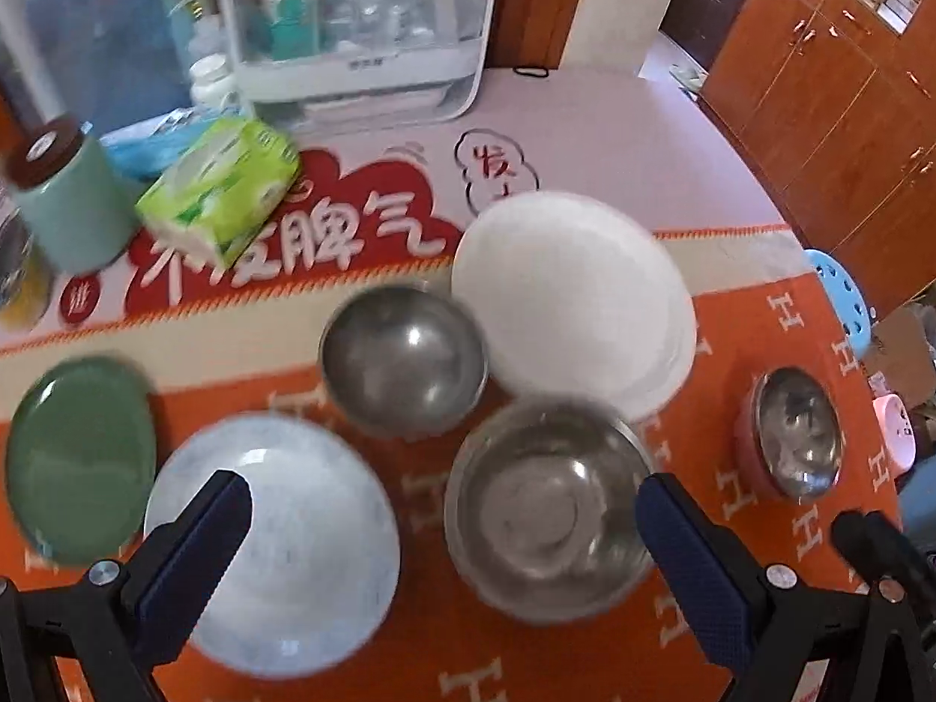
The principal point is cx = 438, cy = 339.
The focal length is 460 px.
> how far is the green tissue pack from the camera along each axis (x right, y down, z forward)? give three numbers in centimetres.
[-17.8, -12.8, 33.4]
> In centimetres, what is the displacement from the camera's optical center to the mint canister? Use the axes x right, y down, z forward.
[-31.5, -12.0, 28.5]
